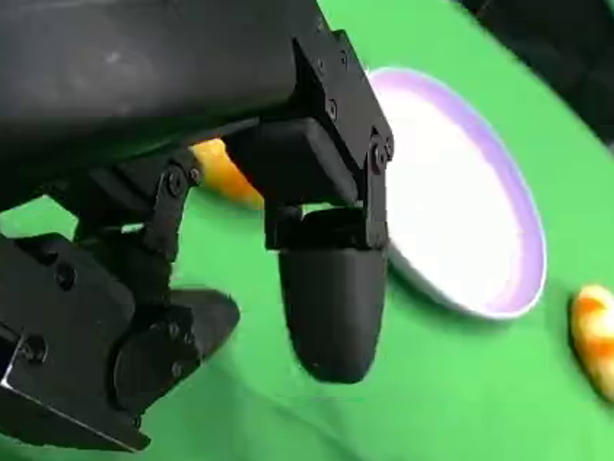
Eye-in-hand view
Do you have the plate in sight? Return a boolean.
True

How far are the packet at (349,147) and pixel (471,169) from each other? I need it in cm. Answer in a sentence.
No packet in view, so I can't say.

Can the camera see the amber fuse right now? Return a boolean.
False

